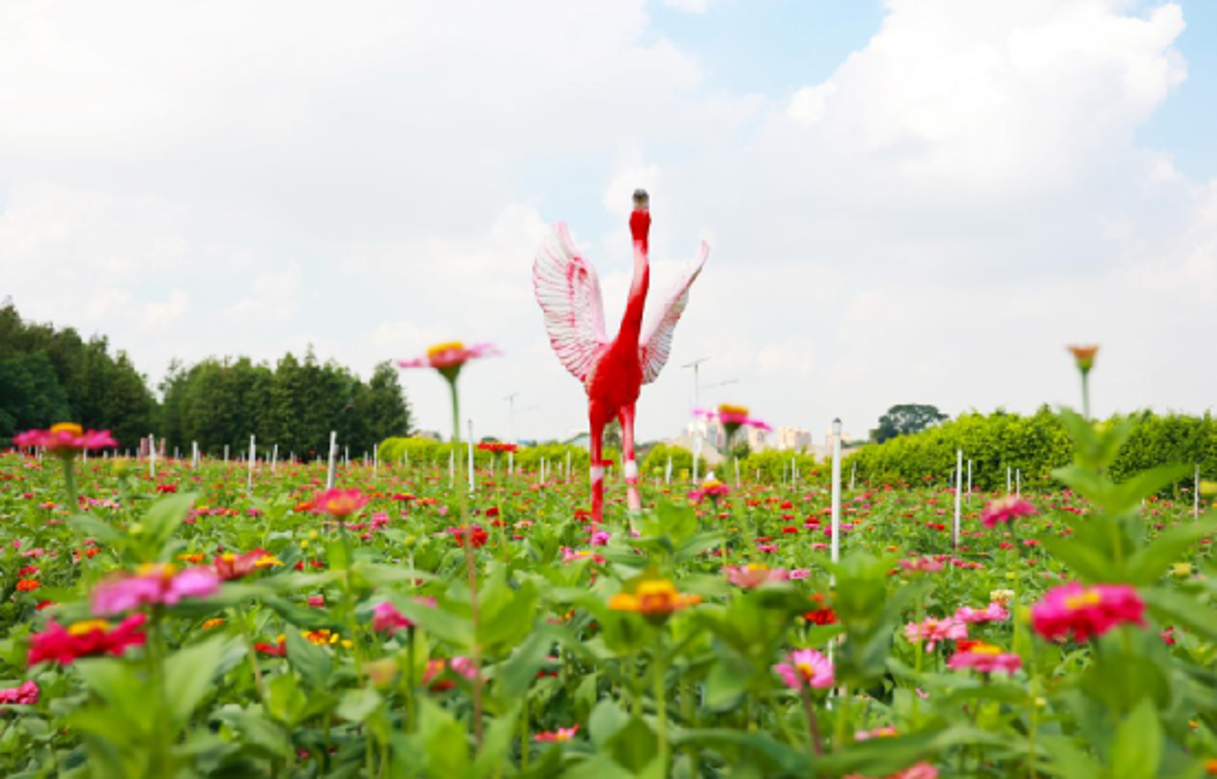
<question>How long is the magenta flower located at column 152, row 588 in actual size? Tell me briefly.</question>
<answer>Somewhere around 84 millimeters.</answer>
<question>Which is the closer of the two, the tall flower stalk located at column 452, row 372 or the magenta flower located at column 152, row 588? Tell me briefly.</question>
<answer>That's the magenta flower.</answer>
